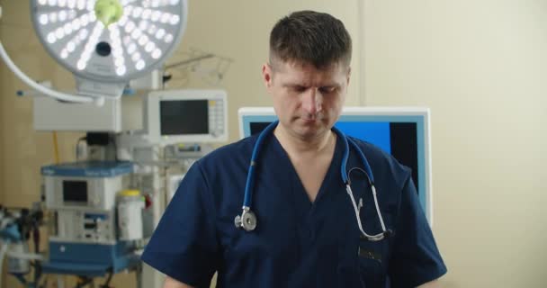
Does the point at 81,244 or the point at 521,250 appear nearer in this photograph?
the point at 81,244

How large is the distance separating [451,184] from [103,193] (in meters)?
1.81

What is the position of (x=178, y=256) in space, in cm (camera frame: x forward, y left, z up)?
(108, 19, -23)

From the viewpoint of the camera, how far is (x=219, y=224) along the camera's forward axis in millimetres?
1089

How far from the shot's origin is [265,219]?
1.09 metres

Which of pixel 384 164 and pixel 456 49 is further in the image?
pixel 456 49

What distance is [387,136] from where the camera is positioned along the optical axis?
1514 mm

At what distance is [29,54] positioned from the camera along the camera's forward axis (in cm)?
339

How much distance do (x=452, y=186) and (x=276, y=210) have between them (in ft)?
6.84

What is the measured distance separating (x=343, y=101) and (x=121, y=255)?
173cm

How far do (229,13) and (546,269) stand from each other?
7.52 feet

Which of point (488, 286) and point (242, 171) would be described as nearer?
point (242, 171)

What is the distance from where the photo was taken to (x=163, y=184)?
9.27 feet

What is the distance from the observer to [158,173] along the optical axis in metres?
2.62

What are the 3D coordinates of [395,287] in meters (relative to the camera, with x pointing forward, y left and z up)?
(1.17, -0.27, -0.31)

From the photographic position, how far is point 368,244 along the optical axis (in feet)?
3.53

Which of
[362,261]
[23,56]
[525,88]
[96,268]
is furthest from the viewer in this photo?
[23,56]

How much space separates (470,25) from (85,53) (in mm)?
2369

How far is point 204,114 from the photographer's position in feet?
8.37

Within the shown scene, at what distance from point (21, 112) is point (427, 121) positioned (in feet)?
9.18

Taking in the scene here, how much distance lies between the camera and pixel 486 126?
2.89 metres

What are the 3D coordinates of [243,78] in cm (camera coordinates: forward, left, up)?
(320, 18, 39)

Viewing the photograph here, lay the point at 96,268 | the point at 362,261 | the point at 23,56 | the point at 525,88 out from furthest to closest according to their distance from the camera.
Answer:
the point at 23,56
the point at 525,88
the point at 96,268
the point at 362,261
